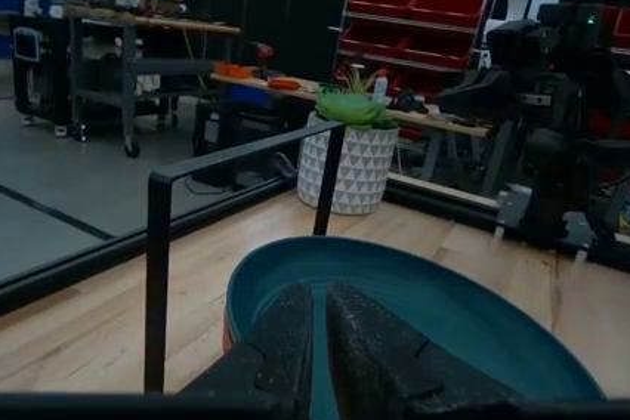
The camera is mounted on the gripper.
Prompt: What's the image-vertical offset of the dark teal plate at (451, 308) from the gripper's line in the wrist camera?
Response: down by 10.5cm

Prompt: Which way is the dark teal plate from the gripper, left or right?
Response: right

